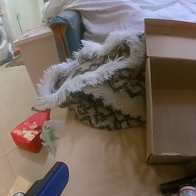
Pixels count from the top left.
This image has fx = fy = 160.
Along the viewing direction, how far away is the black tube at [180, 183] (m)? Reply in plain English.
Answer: Close to 0.212m.
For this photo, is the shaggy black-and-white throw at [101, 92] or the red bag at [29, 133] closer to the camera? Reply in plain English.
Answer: The shaggy black-and-white throw, I think.
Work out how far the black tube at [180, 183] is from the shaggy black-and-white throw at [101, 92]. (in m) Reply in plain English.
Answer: ~0.238m
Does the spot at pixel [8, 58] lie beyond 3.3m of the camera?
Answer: nope
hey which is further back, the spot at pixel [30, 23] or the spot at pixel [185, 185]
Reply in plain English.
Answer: My answer is the spot at pixel [30, 23].
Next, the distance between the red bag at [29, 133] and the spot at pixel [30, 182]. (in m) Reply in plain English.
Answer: Approximately 0.291m.
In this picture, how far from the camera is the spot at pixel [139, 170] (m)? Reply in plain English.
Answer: It's roughly 0.264m from the lens.
